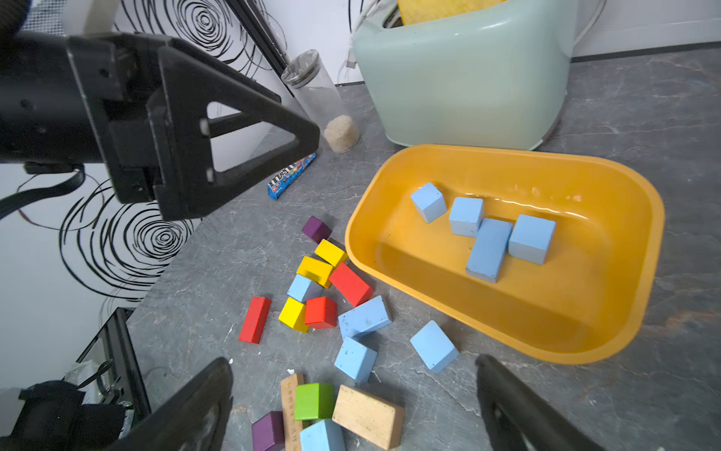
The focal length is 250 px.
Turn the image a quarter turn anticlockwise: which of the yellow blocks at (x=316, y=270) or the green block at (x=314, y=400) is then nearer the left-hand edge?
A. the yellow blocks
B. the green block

A

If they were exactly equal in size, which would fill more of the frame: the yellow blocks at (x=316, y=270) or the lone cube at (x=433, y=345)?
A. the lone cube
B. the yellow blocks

A

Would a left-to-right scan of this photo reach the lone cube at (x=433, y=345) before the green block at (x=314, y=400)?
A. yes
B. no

B

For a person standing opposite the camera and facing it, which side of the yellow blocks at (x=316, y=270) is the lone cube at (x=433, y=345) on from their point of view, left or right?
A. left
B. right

A

